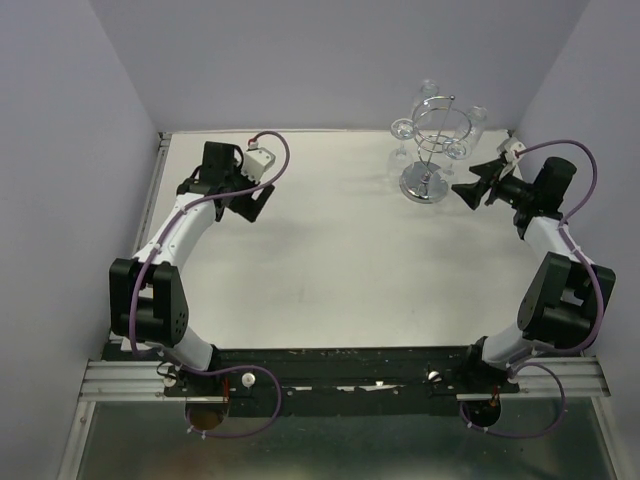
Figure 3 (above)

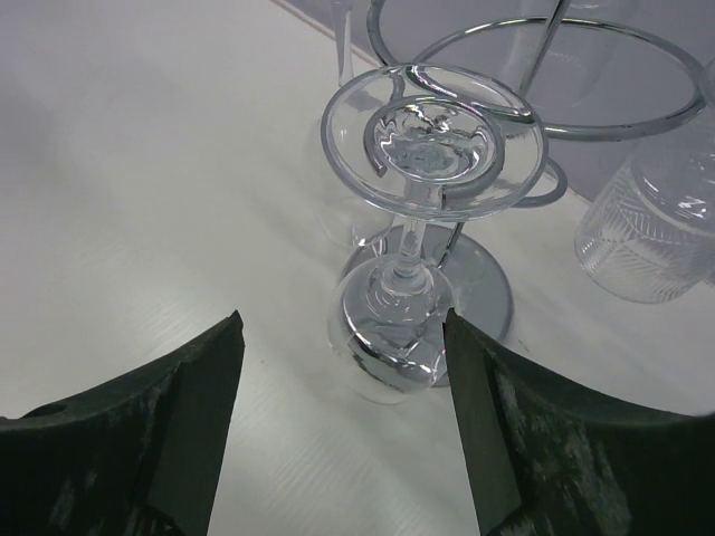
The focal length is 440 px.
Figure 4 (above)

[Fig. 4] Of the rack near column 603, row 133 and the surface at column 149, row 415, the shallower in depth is the surface at column 149, row 415.
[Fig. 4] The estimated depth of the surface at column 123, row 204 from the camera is 409 mm.
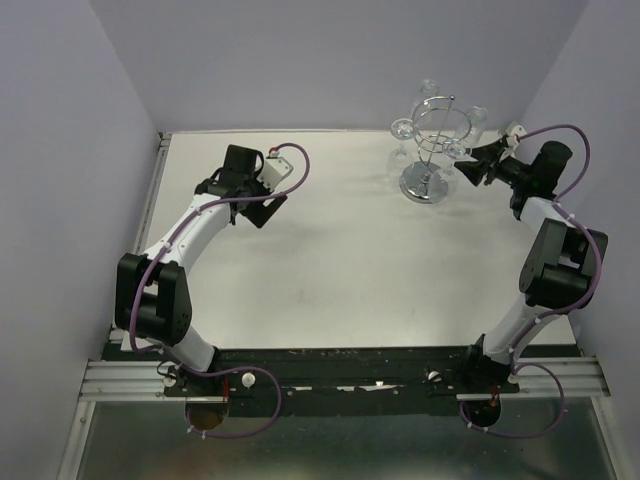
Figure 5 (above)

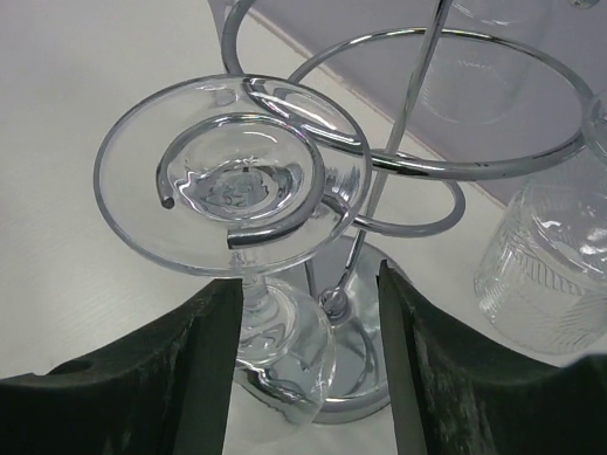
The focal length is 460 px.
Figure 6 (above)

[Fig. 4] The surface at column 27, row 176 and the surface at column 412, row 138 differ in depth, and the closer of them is the surface at column 412, row 138.
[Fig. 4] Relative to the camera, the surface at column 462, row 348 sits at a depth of 126 mm.
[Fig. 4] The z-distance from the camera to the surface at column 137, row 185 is 423 mm.
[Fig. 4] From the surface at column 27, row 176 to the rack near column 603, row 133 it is 489 mm.
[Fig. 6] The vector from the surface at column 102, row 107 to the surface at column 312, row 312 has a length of 368 mm.
